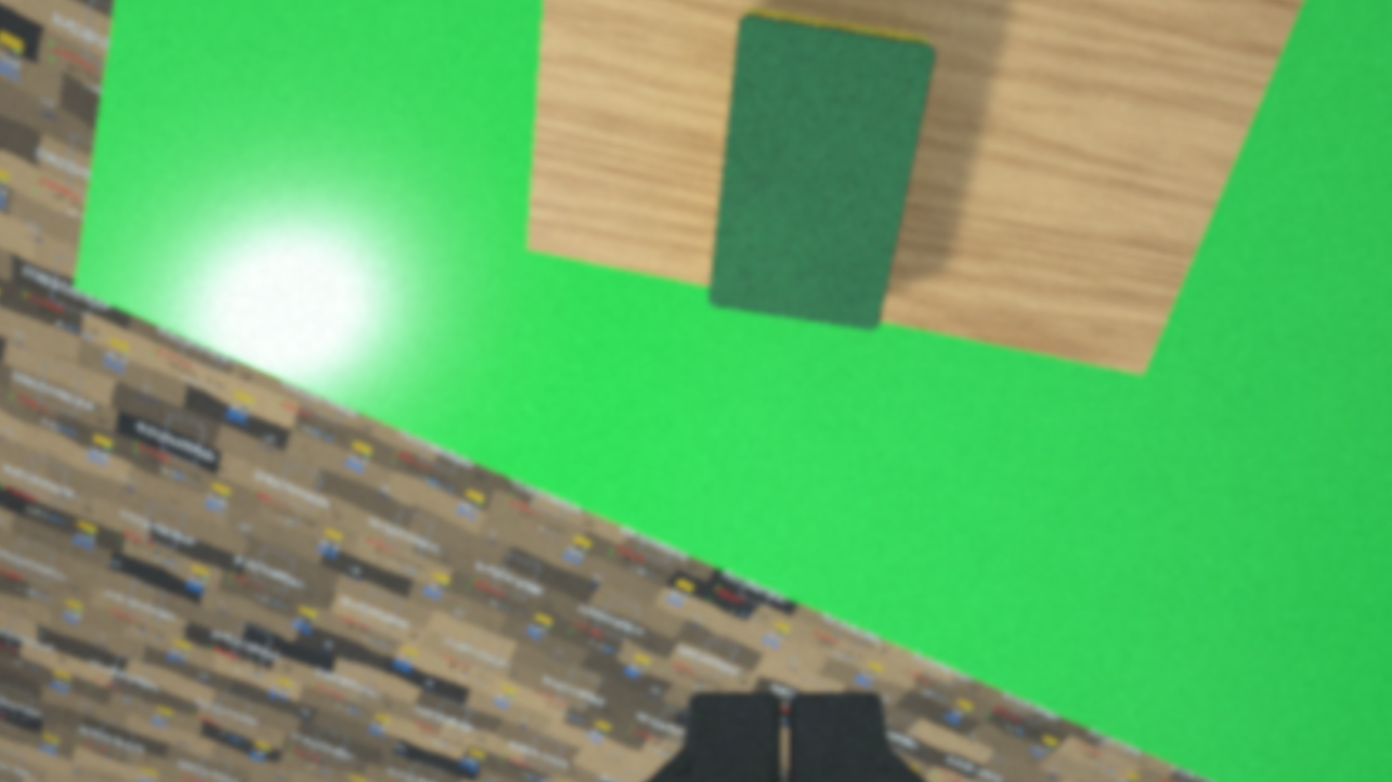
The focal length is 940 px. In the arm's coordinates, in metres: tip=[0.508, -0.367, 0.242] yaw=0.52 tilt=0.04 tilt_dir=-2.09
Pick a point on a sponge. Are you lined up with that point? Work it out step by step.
Sponge: pixel (816, 166)
Going straight down, the gripper lands at: (809, 169)
Gap right in the image ≈ 0.002 m
Gap up in the image ≈ 0.001 m
Image right, in the arm's axes = (cos(yaw), sin(yaw)) = (cos(0.52), sin(0.52)) = (0.868, 0.497)
Image up, in the arm's axes = (-sin(yaw), cos(yaw)) = (-0.497, 0.868)
Move = gap right × image right + gap up × image up = 0.002 × (0.868, 0.497) + 0.001 × (-0.497, 0.868) = (0.001, 0.002) m
Goal = tip + move = (0.508, -0.367) + (0.001, 0.002) = (0.509, -0.365) m
Length of the move = √(0.001² + 0.002²) = 0.002 m
Lined up (within 0.02 m)? 0.002 < 0.02, so yes
